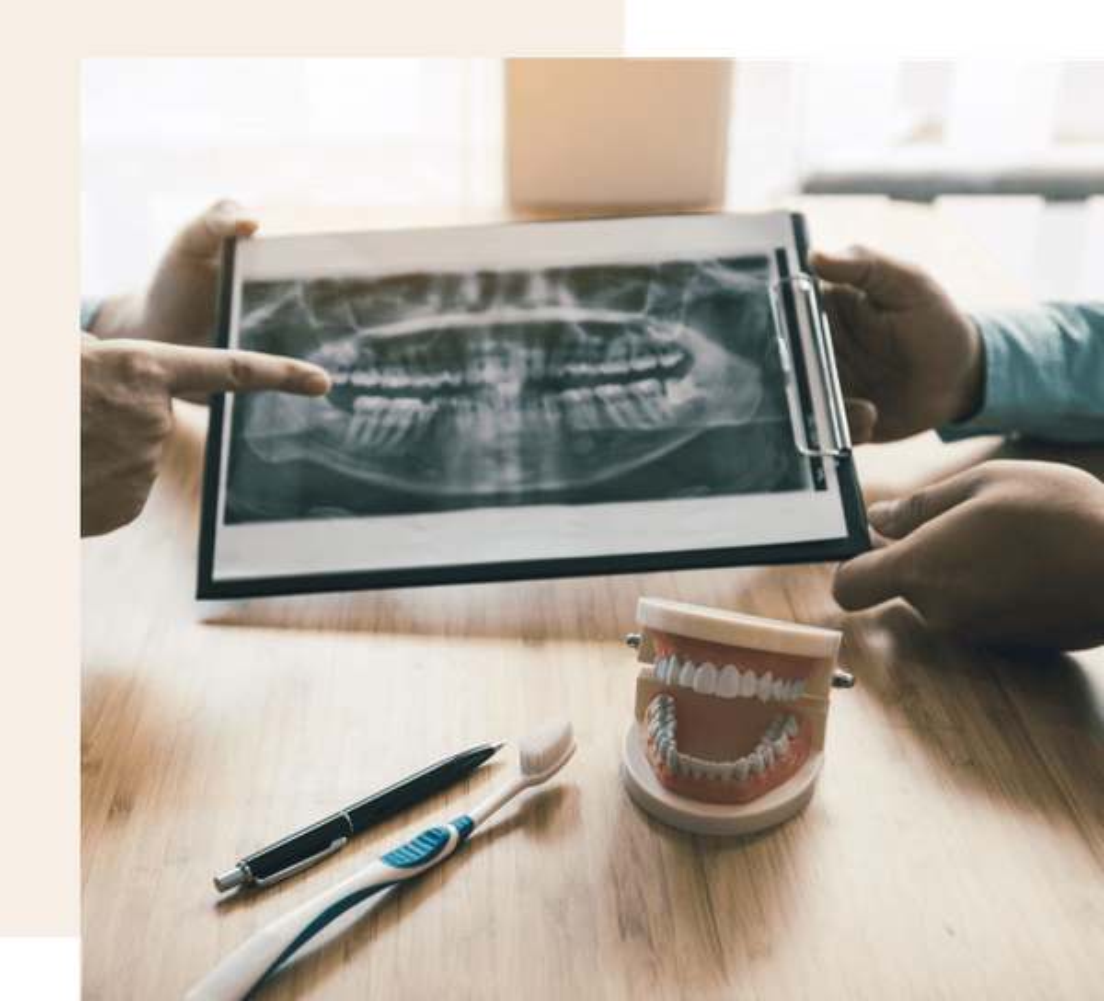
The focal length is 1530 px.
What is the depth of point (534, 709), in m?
0.66
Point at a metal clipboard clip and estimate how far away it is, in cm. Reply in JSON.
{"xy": [823, 359], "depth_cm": 77.2}
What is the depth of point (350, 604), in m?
0.72
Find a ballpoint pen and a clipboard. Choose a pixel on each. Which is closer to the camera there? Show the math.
Ballpoint pen: at (348, 823), depth ≈ 59.2 cm
Clipboard: at (529, 405), depth ≈ 77.4 cm
Depths: 59.2 < 77.4
Closer: ballpoint pen
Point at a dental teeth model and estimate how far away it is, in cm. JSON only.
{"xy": [727, 716], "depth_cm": 59.9}
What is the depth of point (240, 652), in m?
0.69
